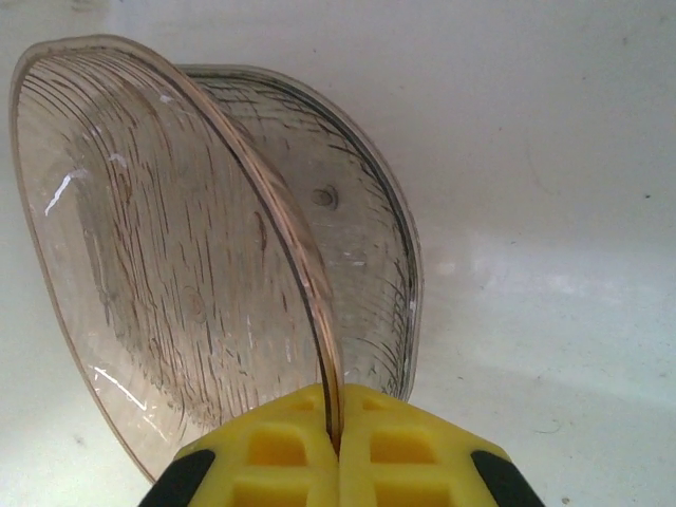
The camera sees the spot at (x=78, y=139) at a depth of 14 centimeters.
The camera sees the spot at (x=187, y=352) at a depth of 16 centimeters.
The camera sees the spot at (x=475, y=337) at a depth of 14 centimeters.
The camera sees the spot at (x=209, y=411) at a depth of 16 centimeters.
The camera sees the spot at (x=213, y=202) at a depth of 13 centimeters.
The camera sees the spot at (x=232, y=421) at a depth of 7 centimeters.
